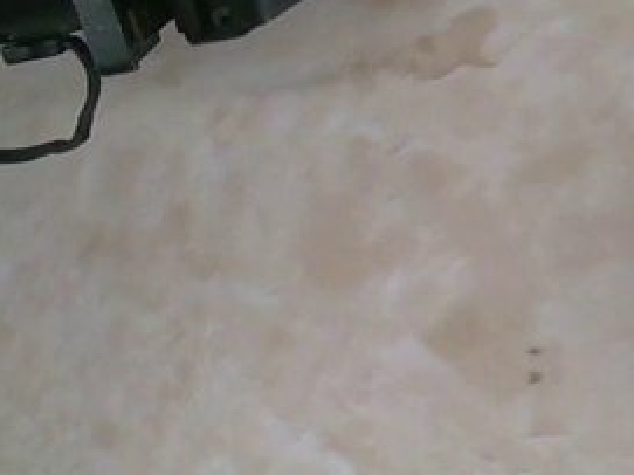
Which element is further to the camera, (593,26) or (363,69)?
(363,69)

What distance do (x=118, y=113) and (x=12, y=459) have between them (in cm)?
20.2

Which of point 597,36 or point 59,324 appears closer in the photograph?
point 597,36

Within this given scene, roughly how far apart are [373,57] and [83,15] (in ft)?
0.599

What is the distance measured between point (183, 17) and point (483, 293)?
0.440ft

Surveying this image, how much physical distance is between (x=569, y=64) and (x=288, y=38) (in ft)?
0.540

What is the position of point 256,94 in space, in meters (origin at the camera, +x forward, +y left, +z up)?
(0.448, 0.027, 0.067)

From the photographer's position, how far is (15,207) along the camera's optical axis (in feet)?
2.011

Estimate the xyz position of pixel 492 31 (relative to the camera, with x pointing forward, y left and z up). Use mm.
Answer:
(345, -66, 77)

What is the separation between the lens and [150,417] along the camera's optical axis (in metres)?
0.441

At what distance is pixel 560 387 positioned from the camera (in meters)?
0.280

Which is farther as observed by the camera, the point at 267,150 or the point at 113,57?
the point at 267,150

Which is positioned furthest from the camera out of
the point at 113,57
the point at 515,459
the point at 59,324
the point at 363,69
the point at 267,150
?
the point at 59,324

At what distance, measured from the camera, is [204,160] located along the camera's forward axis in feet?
1.527

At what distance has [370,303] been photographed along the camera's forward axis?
1.159ft

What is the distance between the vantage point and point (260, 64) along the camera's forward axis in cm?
45.3

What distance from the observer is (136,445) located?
0.444 metres

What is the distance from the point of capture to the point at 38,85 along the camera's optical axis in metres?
0.639

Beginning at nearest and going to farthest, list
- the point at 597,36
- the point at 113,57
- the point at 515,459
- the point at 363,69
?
the point at 113,57
the point at 515,459
the point at 597,36
the point at 363,69

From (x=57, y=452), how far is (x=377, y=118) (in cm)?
25.4

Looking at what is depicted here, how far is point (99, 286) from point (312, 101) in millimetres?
171

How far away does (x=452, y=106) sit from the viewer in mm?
350

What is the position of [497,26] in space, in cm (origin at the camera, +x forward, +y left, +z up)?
(34.4, -6.8, 7.8)
